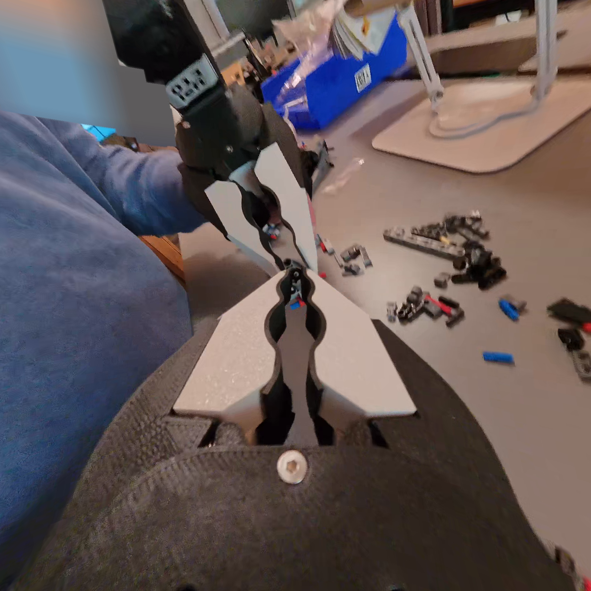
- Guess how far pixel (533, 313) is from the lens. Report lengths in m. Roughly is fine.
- 0.18 meters.
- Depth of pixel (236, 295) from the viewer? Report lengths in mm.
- 345 millimeters.
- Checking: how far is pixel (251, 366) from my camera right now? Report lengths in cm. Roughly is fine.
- 8 centimeters.
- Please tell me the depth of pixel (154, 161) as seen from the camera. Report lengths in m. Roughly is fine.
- 0.31 meters.
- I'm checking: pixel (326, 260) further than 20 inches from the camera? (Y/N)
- N.
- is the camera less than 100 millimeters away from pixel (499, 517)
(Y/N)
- Y.
